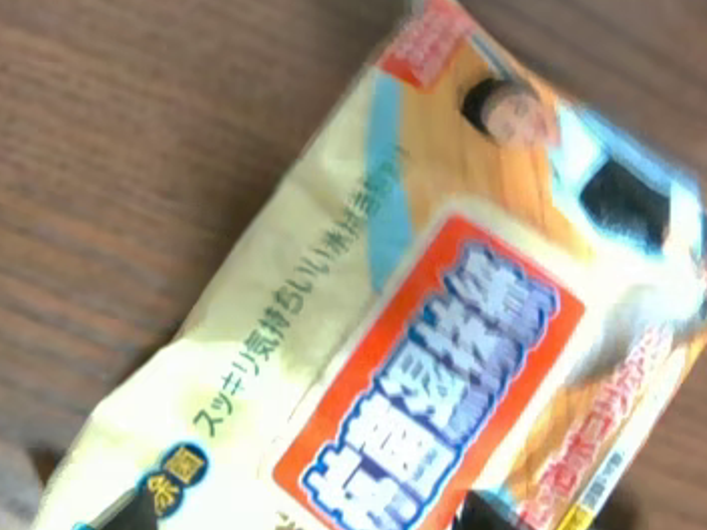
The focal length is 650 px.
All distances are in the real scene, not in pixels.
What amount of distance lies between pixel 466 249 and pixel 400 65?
2.14 inches

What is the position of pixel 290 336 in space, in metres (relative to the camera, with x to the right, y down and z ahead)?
(-0.016, 0.018, 0.160)

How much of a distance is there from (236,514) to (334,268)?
0.210 ft

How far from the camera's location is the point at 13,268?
17.8 cm

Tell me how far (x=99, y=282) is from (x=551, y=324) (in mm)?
123

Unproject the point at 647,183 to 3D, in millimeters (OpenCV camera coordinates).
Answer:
(73, -20, 171)

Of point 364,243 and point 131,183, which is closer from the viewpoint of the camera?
point 364,243

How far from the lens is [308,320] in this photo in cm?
16.1

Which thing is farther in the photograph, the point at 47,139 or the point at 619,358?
the point at 47,139

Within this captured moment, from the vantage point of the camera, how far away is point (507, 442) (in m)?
0.15

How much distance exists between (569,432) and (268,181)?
0.11 meters

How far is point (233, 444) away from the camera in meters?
0.15

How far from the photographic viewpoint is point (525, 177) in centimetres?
16.9

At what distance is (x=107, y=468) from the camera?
14.9 centimetres

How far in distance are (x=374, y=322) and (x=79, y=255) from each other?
8.8cm

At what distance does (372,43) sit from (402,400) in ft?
0.38

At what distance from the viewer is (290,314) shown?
161 mm

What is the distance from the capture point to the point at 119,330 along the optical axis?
18.2 centimetres

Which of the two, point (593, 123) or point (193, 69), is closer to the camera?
point (593, 123)

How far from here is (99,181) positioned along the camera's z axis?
186 mm

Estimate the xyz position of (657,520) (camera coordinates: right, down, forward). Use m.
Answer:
(0.097, 0.082, 0.212)
